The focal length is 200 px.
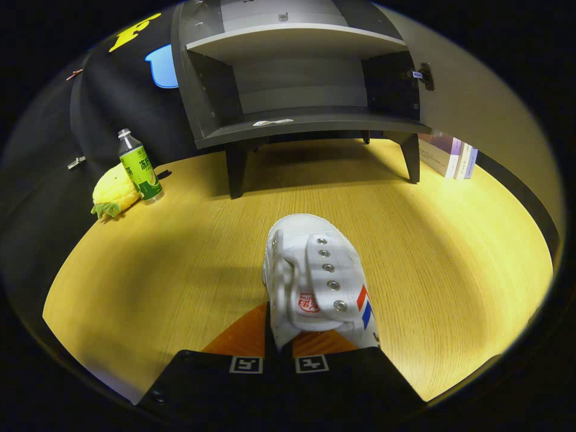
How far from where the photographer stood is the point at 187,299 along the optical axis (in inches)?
6.76

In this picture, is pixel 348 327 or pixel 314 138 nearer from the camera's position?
pixel 348 327

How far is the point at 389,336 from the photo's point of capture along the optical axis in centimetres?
11.5

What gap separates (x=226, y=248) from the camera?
0.748ft

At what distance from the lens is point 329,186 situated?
0.311 meters

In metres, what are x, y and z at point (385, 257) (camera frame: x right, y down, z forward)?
(0.103, 0.048, 0.184)

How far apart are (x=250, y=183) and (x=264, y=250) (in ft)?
0.598

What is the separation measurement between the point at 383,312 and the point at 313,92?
53.5 cm

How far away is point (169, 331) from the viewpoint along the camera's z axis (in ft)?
0.451

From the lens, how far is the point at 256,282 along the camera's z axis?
0.185 meters

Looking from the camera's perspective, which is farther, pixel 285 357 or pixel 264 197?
pixel 264 197

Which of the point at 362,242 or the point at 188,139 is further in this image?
the point at 188,139

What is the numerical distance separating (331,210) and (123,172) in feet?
1.539

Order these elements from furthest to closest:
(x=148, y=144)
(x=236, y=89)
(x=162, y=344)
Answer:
(x=148, y=144)
(x=236, y=89)
(x=162, y=344)

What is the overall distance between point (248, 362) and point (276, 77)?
572mm

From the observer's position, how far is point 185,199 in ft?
1.131

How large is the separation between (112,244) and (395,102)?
2.081ft

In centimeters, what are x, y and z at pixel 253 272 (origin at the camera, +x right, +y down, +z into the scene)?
(-3.6, 6.7, 19.6)

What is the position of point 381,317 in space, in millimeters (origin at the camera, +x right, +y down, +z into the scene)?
(81, 98, 132)

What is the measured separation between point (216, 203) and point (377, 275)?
0.268 meters

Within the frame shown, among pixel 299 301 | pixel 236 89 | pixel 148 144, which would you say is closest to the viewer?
pixel 299 301

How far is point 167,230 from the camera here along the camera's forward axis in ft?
0.896

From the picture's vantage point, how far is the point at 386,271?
6.70 inches
